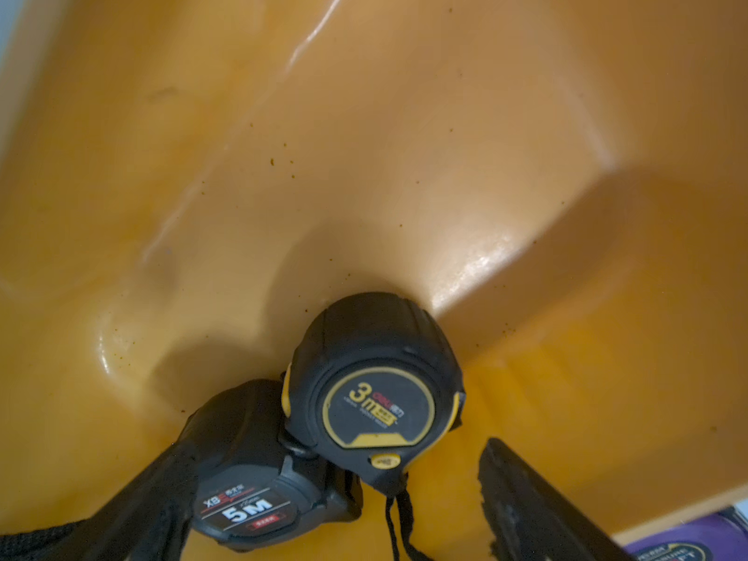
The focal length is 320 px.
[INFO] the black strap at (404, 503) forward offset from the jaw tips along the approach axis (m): 0.011
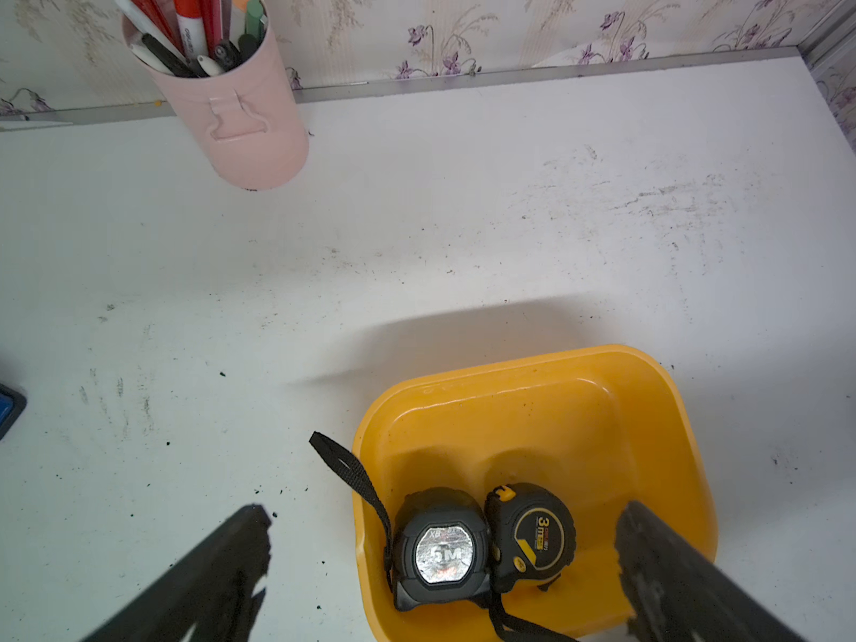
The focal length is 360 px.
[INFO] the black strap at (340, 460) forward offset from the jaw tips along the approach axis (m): 0.103
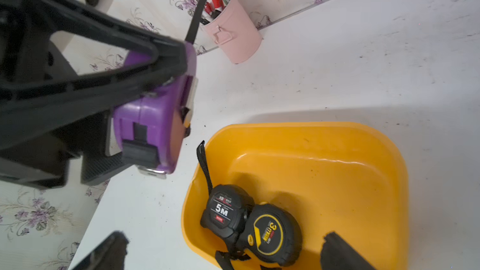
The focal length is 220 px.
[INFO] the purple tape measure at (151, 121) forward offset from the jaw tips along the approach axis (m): 0.037
